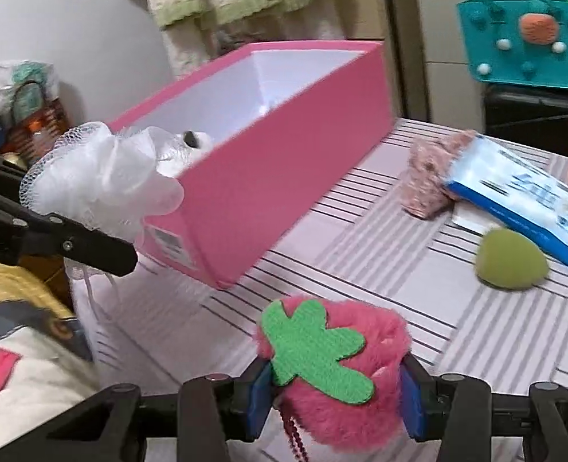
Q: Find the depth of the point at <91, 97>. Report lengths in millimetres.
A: About 1424 mm
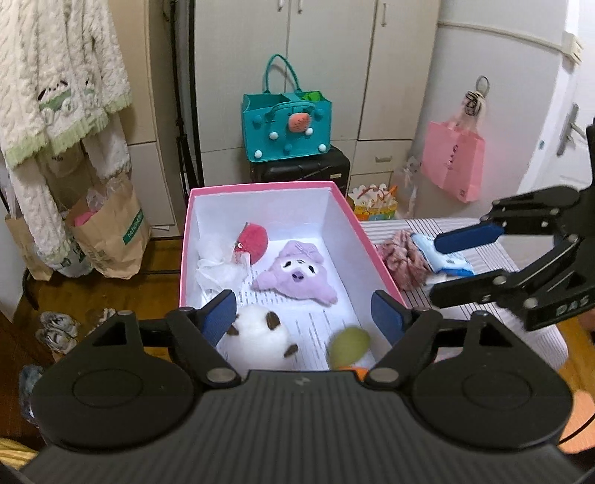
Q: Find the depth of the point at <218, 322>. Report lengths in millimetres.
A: About 121 mm
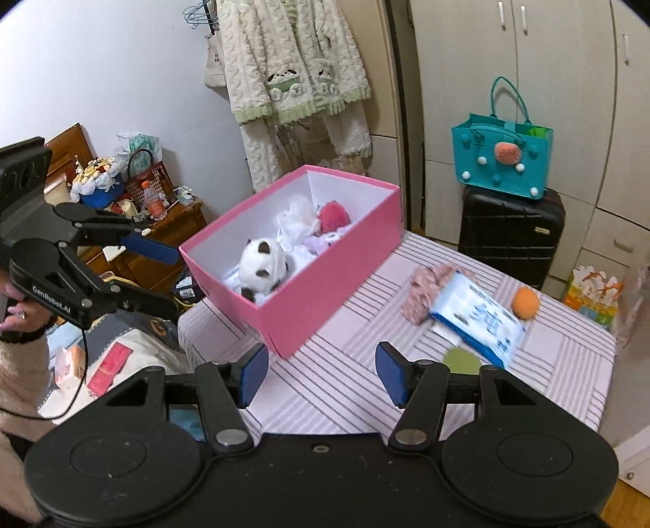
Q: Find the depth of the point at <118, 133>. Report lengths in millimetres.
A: About 1050 mm
